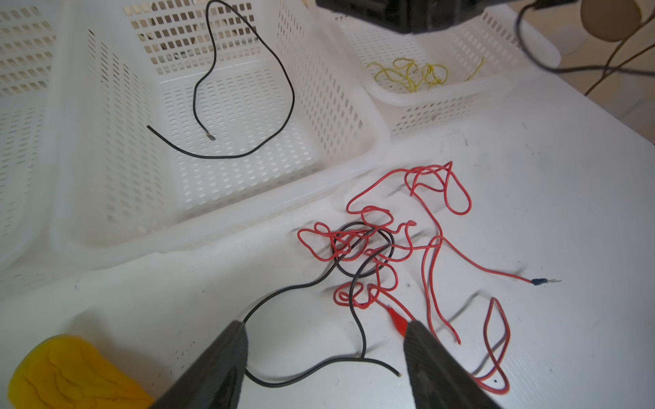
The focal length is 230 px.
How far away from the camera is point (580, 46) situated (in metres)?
0.448

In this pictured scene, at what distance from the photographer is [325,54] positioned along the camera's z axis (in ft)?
0.838

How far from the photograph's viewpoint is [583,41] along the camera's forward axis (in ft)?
1.454

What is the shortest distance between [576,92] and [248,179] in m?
0.598

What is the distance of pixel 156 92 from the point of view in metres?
0.346

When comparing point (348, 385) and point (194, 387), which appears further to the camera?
point (348, 385)

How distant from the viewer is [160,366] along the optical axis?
0.208m

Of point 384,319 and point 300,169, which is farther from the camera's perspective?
point 300,169

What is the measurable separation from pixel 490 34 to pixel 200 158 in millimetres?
449

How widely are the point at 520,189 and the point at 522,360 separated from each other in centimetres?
20.4

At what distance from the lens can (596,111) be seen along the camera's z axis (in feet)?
1.314

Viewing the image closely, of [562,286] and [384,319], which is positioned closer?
[384,319]

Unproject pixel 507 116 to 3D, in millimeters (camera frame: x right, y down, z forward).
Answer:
(302, -137, 382)

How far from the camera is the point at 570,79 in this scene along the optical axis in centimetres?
47.7

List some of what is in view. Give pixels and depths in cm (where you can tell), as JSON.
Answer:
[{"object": "black cable", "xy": [354, 311]}, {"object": "yellow cable", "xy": [407, 74]}, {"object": "white table", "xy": [567, 194], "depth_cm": 31.8}, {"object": "red cables", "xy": [411, 249]}]

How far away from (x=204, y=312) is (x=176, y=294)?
36 mm

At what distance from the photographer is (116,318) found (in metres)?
0.222

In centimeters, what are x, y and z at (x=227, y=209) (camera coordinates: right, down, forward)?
(-7.3, 0.4, 16.6)
